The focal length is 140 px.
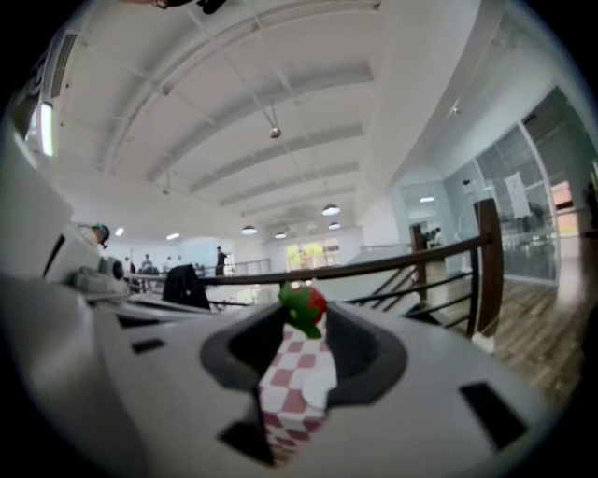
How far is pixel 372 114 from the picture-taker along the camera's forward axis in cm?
203.4

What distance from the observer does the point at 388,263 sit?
74.8cm

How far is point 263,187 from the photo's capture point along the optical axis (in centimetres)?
488.8

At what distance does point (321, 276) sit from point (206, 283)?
98.5cm

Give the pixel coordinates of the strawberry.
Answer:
(304,307)

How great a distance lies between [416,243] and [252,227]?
15.881ft

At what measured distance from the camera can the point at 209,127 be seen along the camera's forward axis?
201.3 centimetres

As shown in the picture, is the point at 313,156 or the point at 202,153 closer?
the point at 202,153

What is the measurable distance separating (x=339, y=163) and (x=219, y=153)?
137.64 inches

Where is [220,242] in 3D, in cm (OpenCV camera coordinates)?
(-319.6, 27.7, 499.3)

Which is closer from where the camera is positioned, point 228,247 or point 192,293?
point 192,293

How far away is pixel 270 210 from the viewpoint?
5.448 metres

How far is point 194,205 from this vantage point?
453.1cm

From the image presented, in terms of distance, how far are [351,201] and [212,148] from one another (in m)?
4.889

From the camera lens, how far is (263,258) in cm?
549.3

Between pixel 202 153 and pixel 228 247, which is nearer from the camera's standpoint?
pixel 202 153

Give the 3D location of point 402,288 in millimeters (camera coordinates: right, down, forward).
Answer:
(1603, 866, 1898)

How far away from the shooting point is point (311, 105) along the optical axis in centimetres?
208.6
